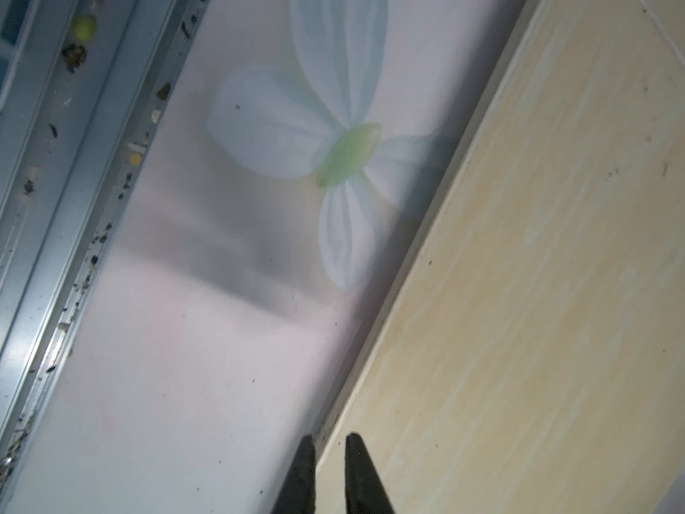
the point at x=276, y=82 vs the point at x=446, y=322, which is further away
The point at x=446, y=322

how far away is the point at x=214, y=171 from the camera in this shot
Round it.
10 cm

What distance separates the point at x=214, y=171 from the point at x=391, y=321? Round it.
9 cm

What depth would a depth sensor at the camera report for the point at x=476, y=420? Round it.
15 cm

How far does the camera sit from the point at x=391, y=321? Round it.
13 cm

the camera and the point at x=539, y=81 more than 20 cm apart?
No

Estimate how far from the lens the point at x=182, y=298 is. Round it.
11 cm

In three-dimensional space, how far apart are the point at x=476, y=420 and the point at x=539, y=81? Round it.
15 cm

